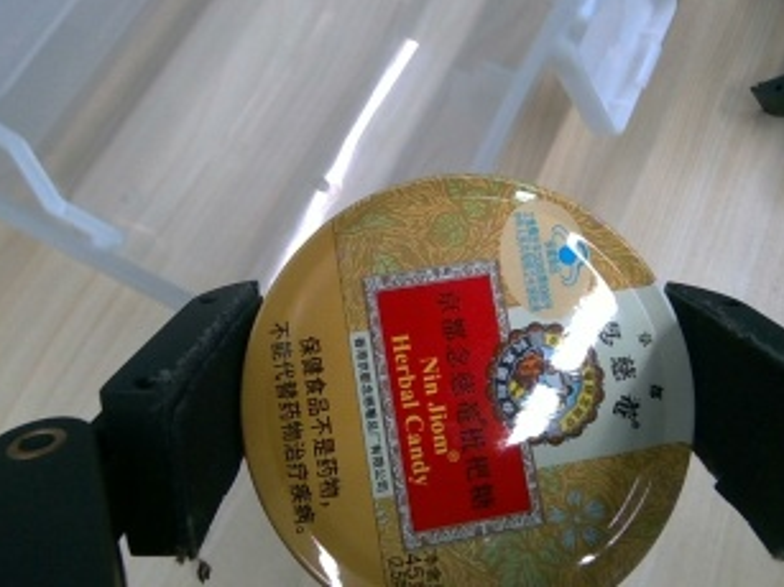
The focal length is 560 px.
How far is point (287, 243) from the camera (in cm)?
25.1
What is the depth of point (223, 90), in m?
0.273
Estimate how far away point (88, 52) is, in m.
0.280
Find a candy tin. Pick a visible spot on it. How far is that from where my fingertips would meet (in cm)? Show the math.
Where the fingertips would meet: pixel (458, 317), depth: about 11.4 cm
Candy tin: pixel (468, 399), depth: about 7.8 cm
Forward = object depth - fingertip depth = 7.8 - 11.4 = -3.6 cm
Right of the fingertips: about -0.2 cm
Down from the fingertips: about 0.9 cm
Distance = sqrt(forward^2 + right^2 + down^2) = sqrt((-3.6)^2 + (-0.2)^2 + 0.9^2) = 3.7 cm
